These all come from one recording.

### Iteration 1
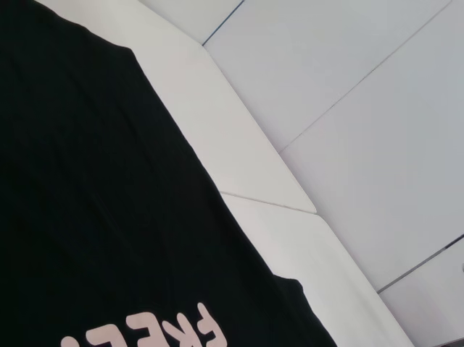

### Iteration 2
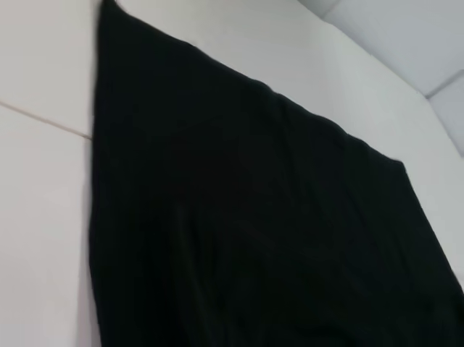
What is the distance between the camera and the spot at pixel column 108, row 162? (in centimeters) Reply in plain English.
Roughly 31.7 centimetres.

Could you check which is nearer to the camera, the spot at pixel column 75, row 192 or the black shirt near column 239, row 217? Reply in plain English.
It's the spot at pixel column 75, row 192.

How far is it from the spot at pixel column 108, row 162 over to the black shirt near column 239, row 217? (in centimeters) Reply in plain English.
About 11.9 centimetres apart.

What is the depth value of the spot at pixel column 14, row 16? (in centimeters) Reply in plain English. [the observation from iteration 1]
It's roughly 52.5 centimetres from the lens.

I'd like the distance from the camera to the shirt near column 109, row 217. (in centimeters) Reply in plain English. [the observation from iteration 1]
I'd estimate 40.9 centimetres.

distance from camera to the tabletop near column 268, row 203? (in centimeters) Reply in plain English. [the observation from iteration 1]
The camera is 76.9 centimetres from the tabletop near column 268, row 203.

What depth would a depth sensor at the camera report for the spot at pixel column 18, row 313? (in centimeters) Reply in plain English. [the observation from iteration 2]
Around 22.3 centimetres.

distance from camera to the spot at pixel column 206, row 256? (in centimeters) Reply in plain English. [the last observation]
Approximately 32.3 centimetres.

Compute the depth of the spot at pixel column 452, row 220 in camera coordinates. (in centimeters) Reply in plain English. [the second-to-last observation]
I'd estimate 83.2 centimetres.

